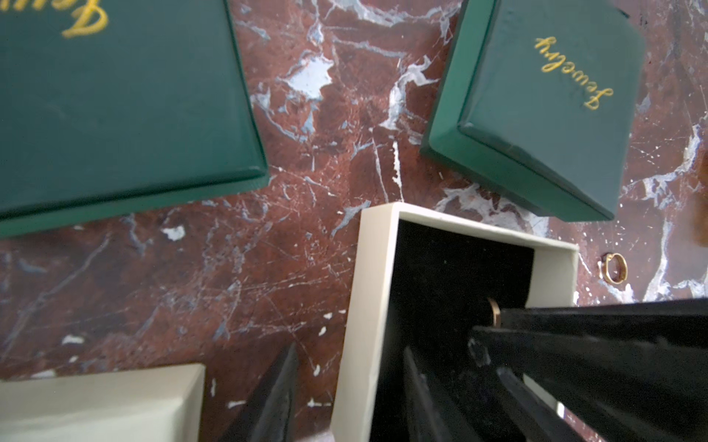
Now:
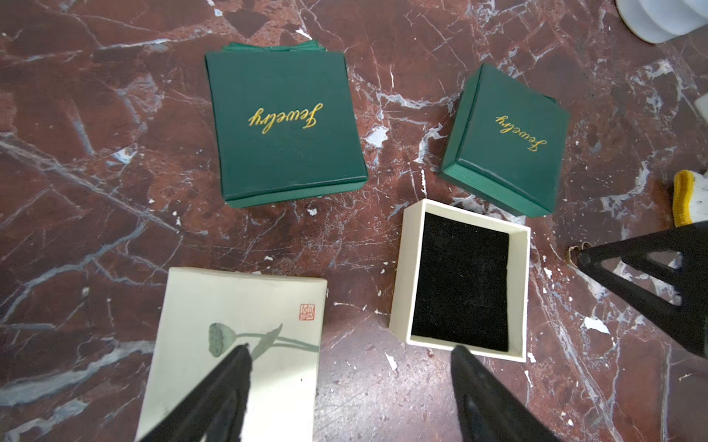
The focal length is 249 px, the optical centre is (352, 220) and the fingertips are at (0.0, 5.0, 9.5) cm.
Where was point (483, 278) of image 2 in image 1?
[489, 330]
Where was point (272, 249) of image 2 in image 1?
[81, 319]
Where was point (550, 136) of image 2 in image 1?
[619, 82]
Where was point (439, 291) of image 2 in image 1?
[419, 361]
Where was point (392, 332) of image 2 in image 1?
[335, 439]
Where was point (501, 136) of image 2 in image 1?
[543, 78]
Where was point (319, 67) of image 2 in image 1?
out of view
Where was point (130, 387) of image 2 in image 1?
out of view
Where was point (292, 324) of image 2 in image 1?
out of view
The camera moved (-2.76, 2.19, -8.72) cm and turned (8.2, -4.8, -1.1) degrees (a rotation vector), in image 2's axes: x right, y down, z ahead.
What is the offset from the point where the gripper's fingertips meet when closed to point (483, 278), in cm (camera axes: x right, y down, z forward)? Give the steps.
Match in image 1: (489, 330)
Lens distortion: small
With the camera's turn undone = (489, 330) rotated by (-8.2, 4.8, 1.1) degrees = (528, 387)
Shift in y = 387 − 278 = 109 px
Pixels from centre = 387 − 220 = 167 px
Depth = (focal length × move down − pixels from centre × move ahead) ÷ shift = (249 × 2.19 − 167 × (-8.72)) ÷ 109 = (545.31 − (-1456.24)) ÷ 109 = 2001.55 ÷ 109 = 18.4 cm
Right of the camera ≈ 9.8 cm
Down from the camera ≈ 4.0 cm
Offset = (right, down, depth) − fingertips = (9.8, 4.0, 18.4) − (0.0, 5.0, 9.5) = (9.8, -1.0, 8.9) cm
Would the fingertips close on that exact spot? no
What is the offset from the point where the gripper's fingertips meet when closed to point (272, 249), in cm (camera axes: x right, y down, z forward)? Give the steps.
Match in image 1: (81, 319)
Lens distortion: small
With the camera's turn undone = (81, 319) rotated by (-8.2, 4.8, 1.1) degrees = (105, 347)
Shift in x = 105 − 272 = -167 px
Pixels from centre = 105 − 352 = -247 px
Depth = (focal length × move right − pixels from centre × move ahead) ÷ shift = (249 × (-2.76) − (-247) × (-8.72)) ÷ (-167) = (-687.24 − 2153.84) ÷ (-167) = -2841.08 ÷ (-167) = 17.0 cm
Right of the camera = (x − centre x) × depth ÷ focal length = (272 − 352) × 17.0 ÷ 249 = -5.5 cm
Down from the camera = (y − centre y) × depth ÷ focal length = (249 − 220) × 17.0 ÷ 249 = 2.0 cm
Offset = (right, down, depth) − fingertips = (-5.5, 2.0, 17.0) − (0.0, 5.0, 9.5) = (-5.5, -3.0, 7.5) cm
Would the fingertips close on that exact spot? no
